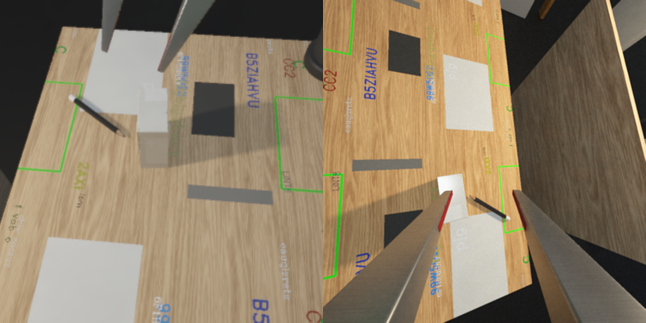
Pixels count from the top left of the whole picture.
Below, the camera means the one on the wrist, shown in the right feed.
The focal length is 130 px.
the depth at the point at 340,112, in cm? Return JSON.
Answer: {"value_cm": 23.0}
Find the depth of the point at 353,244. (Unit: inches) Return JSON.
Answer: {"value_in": 8.3}
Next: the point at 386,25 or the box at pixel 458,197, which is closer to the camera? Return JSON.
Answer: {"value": "box at pixel 458,197"}
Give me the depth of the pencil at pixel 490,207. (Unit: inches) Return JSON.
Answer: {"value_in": 11.4}
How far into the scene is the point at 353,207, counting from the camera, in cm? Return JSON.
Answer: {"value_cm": 21.7}
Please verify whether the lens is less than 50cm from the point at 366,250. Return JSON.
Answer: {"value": true}
